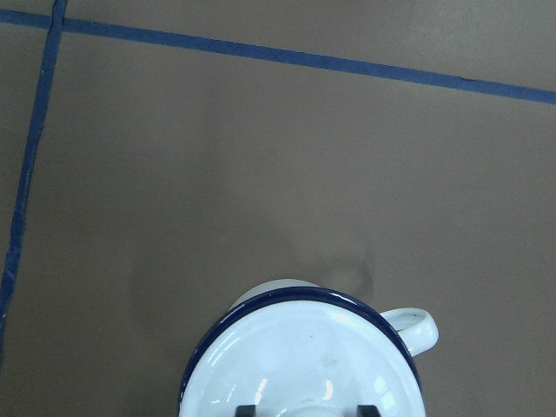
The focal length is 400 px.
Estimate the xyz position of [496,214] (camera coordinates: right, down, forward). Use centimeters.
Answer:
(16.0, 0.2, 29.6)

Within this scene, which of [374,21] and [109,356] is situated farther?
[374,21]

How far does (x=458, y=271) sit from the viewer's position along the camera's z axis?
29.2cm

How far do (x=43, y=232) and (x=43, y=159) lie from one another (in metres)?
0.051

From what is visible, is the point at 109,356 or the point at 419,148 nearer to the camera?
the point at 109,356

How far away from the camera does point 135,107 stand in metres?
0.289

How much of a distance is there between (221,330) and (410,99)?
21.9 cm

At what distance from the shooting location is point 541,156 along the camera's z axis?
301 millimetres

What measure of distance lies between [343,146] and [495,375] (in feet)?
0.648

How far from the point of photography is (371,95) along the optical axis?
0.298 m

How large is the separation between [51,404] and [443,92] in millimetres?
354

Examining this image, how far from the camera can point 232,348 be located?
0.547 feet

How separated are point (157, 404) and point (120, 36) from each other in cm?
26.2

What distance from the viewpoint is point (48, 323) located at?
276 mm

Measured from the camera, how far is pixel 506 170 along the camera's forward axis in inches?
11.77

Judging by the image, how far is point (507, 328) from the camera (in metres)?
0.291

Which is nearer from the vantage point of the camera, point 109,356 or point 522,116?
point 109,356

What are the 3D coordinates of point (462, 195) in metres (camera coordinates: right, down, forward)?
(0.135, -0.012, 0.296)

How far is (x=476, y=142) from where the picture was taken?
0.299 meters

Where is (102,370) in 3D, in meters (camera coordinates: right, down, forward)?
(-0.120, 0.109, 0.276)

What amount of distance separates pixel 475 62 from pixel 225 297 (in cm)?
25.4
